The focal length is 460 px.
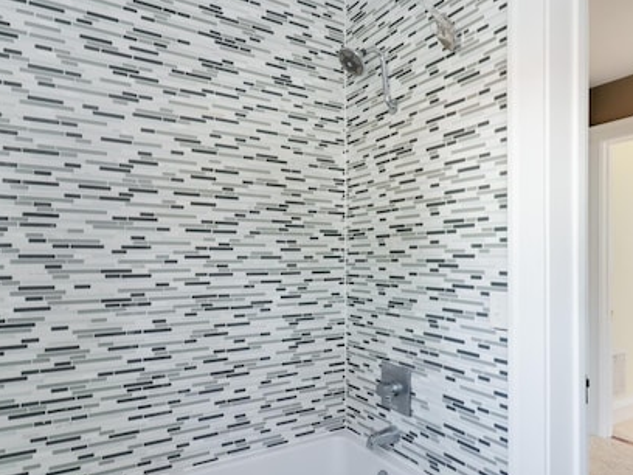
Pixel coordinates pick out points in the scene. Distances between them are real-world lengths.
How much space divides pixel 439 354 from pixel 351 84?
48.3 inches

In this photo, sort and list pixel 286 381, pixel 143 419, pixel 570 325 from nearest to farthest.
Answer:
1. pixel 570 325
2. pixel 143 419
3. pixel 286 381

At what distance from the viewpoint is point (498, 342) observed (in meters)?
1.38

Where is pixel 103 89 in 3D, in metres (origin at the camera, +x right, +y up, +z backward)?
(-0.70, 0.49, -1.60)

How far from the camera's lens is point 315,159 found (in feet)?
6.61

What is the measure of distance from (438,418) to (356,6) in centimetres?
173

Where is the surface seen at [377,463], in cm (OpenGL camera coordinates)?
(24, -87, -174)

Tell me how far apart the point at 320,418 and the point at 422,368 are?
58 centimetres

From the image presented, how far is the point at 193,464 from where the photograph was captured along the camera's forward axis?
67.1 inches

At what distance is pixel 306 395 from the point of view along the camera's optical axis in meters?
1.95

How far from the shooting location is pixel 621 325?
3.43 metres

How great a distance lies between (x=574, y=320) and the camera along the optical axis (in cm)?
126

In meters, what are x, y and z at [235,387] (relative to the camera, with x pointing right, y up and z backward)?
(-0.31, -0.58, -1.79)

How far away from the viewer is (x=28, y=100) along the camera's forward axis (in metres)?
1.50

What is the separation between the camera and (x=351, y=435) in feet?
6.46

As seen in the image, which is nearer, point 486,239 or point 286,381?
point 486,239

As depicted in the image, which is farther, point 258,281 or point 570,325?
point 258,281

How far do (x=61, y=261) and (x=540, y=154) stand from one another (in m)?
1.48

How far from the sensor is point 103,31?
5.29ft

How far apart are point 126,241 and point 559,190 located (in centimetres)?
137

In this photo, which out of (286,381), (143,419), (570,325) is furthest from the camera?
(286,381)

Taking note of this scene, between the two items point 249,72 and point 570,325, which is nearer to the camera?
point 570,325

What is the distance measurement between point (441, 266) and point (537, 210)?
1.34 ft
